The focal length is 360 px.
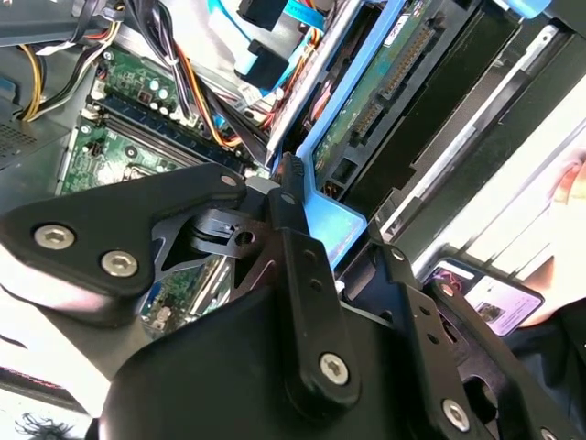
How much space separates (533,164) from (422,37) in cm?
32.4

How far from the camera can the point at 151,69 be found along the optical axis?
30.9cm

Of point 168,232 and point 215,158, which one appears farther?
point 215,158

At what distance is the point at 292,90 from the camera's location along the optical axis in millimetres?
242

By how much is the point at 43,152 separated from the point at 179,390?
33.4cm

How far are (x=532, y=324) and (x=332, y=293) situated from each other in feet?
1.729

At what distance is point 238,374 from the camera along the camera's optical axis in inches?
2.43

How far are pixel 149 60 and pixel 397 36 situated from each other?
0.843 ft

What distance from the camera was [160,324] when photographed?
0.410 metres

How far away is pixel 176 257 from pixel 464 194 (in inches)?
6.01

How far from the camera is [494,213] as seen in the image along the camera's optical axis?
393 mm

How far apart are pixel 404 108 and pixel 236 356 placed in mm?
97

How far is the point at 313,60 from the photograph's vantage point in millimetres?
199

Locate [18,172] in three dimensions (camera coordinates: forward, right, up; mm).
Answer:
(286, -218, 36)

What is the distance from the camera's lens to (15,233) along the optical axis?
61 mm

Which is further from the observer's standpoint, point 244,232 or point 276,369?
point 244,232

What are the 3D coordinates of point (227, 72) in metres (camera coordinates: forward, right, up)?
(0.324, -0.058, 0.130)

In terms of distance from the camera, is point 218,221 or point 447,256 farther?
point 447,256

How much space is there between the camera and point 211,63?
32.1 centimetres

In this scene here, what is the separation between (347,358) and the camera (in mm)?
67

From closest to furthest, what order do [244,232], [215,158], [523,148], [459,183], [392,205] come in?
[244,232] < [459,183] < [392,205] < [215,158] < [523,148]

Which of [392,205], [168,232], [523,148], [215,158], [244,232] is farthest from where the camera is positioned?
[523,148]

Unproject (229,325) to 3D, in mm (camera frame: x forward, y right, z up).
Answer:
(69, -12, -21)
